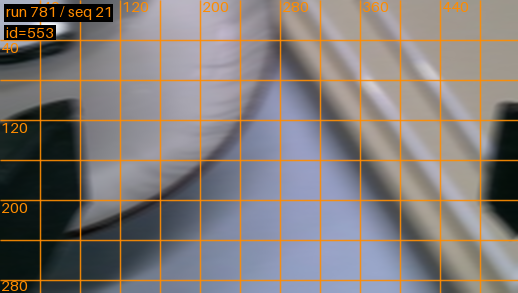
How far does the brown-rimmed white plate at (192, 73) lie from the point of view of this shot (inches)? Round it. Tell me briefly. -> 7 inches or so.
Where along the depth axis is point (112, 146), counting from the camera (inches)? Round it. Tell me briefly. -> Depth: 6 inches.
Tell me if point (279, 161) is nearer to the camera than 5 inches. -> no
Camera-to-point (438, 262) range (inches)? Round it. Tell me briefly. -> Around 7 inches.
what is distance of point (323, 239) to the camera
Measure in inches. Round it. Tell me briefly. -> Estimated at 7 inches.
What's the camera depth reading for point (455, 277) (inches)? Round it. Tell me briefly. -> Close to 6 inches.
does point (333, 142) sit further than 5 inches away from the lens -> yes
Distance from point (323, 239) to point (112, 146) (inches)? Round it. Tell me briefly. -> About 3 inches apart.
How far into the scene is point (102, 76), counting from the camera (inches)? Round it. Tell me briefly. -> About 7 inches.
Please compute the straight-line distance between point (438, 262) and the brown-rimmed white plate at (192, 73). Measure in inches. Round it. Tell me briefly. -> About 4 inches.
